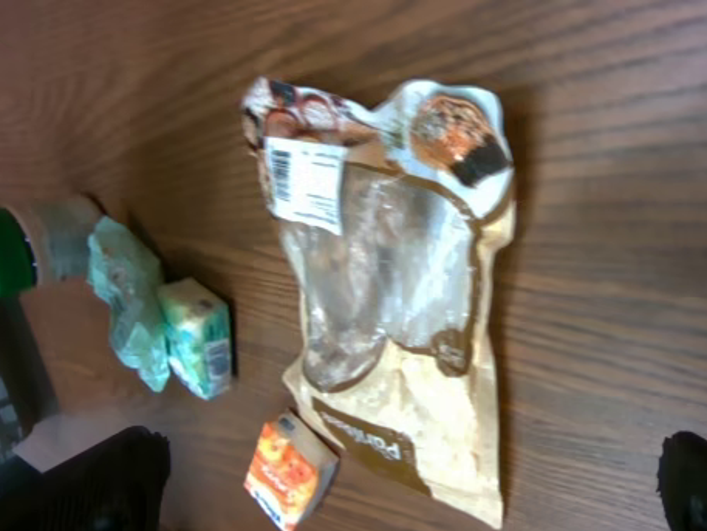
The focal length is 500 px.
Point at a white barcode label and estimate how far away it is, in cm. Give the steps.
Position in the image: (299, 175)
Edge pixels: (300, 222), (306, 143)
Size in pixels = sqrt((306 - 300)^2 + (222 - 143)^2) = 79 px
Physical size ≈ 3.7 cm
Distance from the camera = focal length * physical size / size in pixels = 500 * 3.7 / 79 = 23.4 cm
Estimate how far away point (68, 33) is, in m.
0.364
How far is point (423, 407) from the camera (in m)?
0.241
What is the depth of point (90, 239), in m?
0.373
